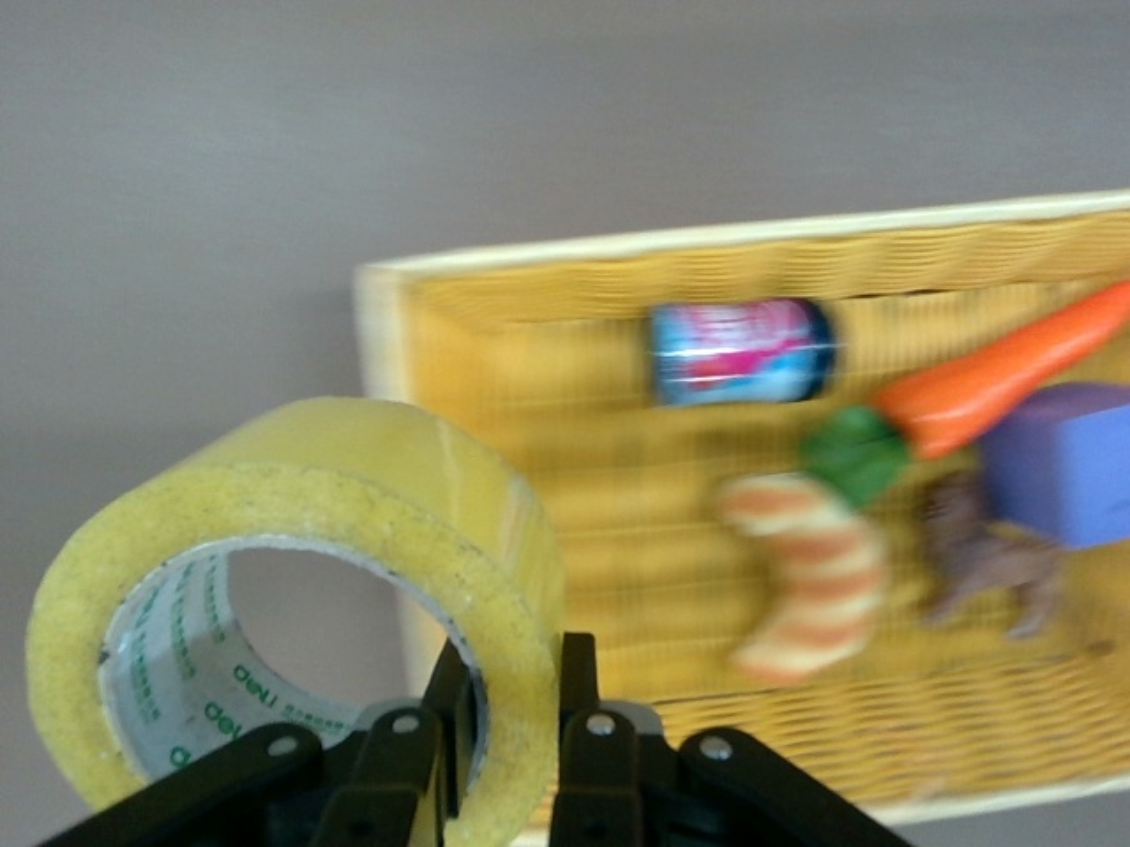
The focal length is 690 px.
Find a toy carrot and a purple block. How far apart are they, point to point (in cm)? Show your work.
Toy carrot: at (947, 404), depth: about 31.6 cm
Purple block: at (1056, 457), depth: about 30.8 cm
Difference across the image: about 5.2 cm
Depth difference = 31.6 - 30.8 = 0.8 cm
Straight-line distance = sqrt(difference across the image^2 + depth difference^2) = sqrt(5.2^2 + 0.8^2) = 5.3 cm
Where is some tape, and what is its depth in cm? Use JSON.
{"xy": [147, 674], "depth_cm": 14.6}
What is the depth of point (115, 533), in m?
0.124
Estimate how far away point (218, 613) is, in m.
0.173
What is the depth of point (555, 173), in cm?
32.1
